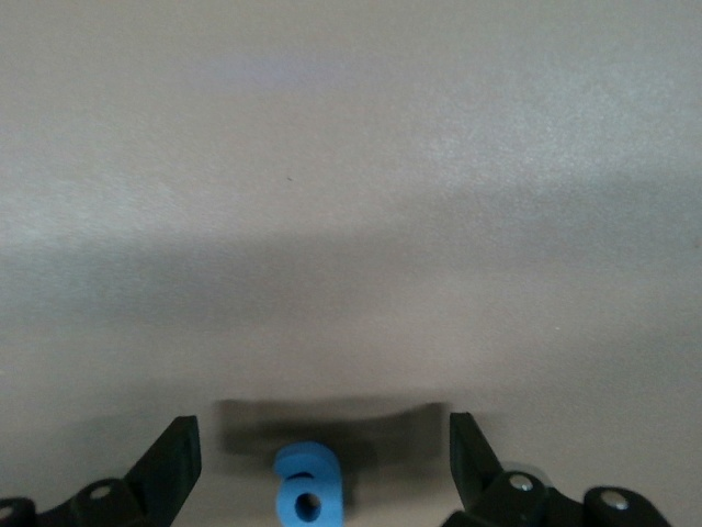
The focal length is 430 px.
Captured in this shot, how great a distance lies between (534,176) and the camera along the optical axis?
146 millimetres

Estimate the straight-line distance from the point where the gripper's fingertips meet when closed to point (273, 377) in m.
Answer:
0.027

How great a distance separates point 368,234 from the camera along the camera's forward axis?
0.150 m

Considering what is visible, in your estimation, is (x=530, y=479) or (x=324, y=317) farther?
(x=324, y=317)

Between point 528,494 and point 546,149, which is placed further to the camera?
point 546,149

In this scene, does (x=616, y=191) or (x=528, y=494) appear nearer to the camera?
(x=528, y=494)

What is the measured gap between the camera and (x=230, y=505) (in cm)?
16.2

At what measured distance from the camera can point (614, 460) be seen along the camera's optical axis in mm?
156

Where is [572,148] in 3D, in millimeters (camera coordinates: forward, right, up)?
(145, 75, 40)

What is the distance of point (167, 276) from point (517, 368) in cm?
13.1

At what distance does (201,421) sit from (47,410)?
0.194 feet

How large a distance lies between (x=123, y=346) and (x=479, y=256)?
134 mm

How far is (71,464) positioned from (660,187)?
23.9 centimetres

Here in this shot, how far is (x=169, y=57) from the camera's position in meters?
0.145

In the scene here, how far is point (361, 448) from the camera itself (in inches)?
6.24

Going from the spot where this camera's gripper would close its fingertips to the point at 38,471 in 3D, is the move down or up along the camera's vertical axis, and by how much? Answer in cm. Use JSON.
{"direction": "down", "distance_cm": 2.0}

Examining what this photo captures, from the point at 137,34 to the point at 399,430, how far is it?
6.62 inches

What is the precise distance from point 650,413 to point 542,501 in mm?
86

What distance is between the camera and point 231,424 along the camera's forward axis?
0.159 metres

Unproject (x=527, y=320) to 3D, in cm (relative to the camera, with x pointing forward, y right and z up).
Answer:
(15.1, 6.2, -2.0)

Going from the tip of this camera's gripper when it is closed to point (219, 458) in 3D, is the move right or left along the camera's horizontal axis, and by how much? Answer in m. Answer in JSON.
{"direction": "left", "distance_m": 0.040}

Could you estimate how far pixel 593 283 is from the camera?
0.490 ft

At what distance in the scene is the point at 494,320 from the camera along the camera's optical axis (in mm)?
152

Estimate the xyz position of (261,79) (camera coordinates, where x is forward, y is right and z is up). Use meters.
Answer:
(0.145, -0.031, 0.064)

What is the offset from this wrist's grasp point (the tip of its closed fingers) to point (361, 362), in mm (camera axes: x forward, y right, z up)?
(-9, 14, 24)
